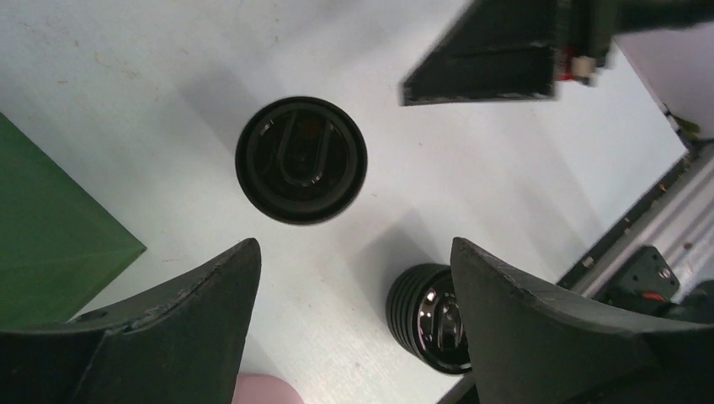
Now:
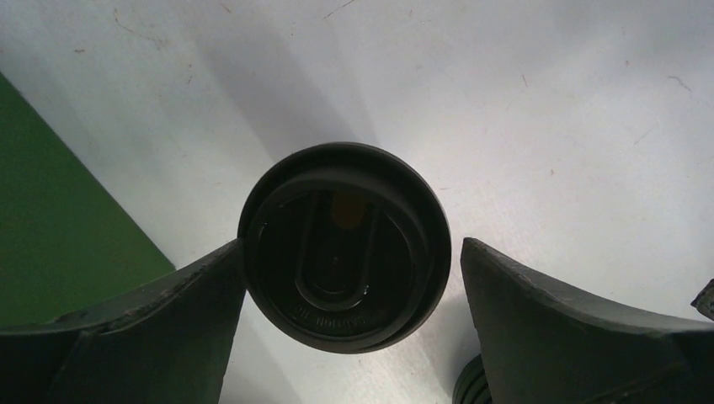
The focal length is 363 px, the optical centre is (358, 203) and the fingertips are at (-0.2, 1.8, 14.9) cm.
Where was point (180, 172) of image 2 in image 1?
[149, 167]
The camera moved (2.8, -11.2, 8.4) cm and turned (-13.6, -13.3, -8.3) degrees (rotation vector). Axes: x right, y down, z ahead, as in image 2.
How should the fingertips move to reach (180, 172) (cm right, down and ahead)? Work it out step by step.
Same point in image 1: (149, 167)
Lens distortion: small
Without the rotation = (149, 167) rotated by (13.6, 13.3, 8.3) degrees = (254, 61)
Shift in y = 61 − 172 = -111 px
Pixels from centre = 61 − 203 = -142 px
Depth = (focal length × move down − pixels from centre × move ahead) / shift = (363 × (-11.2) − (-142) × 8.4) / (-111) = (-4065.6 − (-1192.8)) / (-111) = -2872.8 / (-111) = 25.9 cm
Right of the camera = (x − centre x) × depth / focal length = (180 − 358) × 25.9 / 363 = -12.7 cm
Down from the camera = (y − centre y) × depth / focal length = (172 − 203) × 25.9 / 363 = -2.2 cm
From the fingertips = (right, down, depth) − fingertips = (-12.7, -2.2, 25.9) − (-0.2, 1.8, 14.9) = (-12.5, -4.0, 11.0) cm
Between the fingers? no
